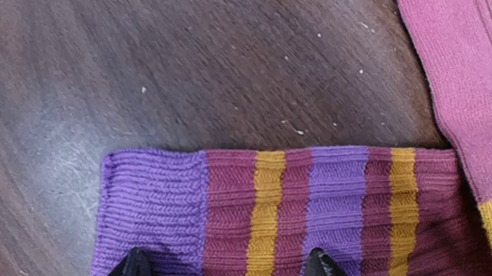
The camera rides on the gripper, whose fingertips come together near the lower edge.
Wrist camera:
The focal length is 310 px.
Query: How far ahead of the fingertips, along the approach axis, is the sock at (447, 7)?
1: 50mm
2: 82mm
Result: 1
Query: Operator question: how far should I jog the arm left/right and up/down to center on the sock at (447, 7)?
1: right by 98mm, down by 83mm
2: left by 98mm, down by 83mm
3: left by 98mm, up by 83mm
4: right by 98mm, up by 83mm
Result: 4
